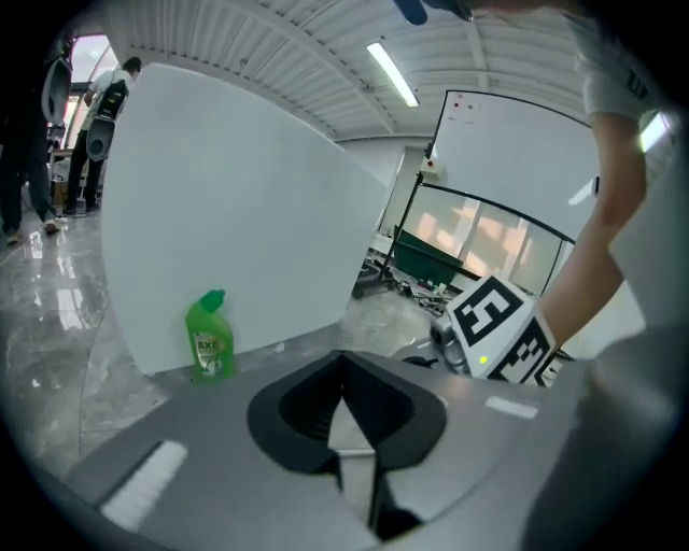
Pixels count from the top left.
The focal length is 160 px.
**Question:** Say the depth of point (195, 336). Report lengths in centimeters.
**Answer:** 16.6 cm, roughly.

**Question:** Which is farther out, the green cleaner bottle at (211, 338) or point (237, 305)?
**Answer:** Point (237, 305) is the farther one.

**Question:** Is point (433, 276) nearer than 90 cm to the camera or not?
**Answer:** No.

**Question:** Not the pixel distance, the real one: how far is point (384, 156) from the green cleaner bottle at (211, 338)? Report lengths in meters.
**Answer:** About 3.441 m, straight-line.

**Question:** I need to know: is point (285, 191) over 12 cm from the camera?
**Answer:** Yes.

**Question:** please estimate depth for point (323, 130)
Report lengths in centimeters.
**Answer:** Point (323, 130) sits about 281.0 cm away.

